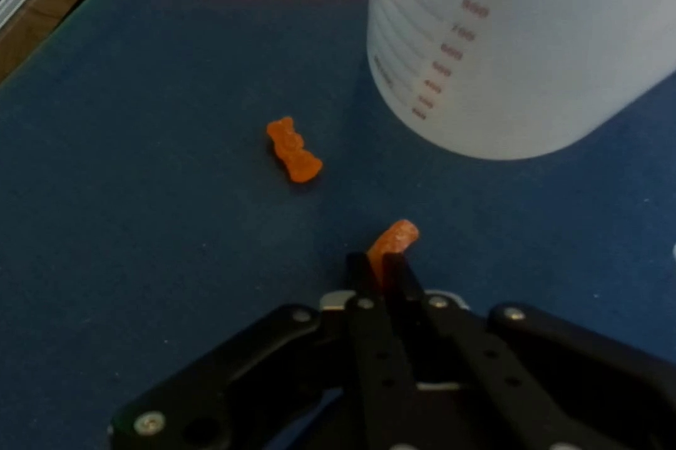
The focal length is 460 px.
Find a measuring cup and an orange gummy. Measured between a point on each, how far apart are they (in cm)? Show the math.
Measuring cup: at (504, 74), depth ≈ 12.7 cm
Orange gummy: at (304, 164), depth ≈ 18.5 cm
Gap in the image plane ≈ 5.7 cm
Depth gap = 18.5 − 12.7 = 5.8 cm
Straight-line distance = √(gap in the image plane² + depth gap²) = √(5.7² + 5.8²) = 8.1 cm
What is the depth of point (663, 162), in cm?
19.1
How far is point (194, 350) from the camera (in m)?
0.168
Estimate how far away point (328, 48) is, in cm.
20.4
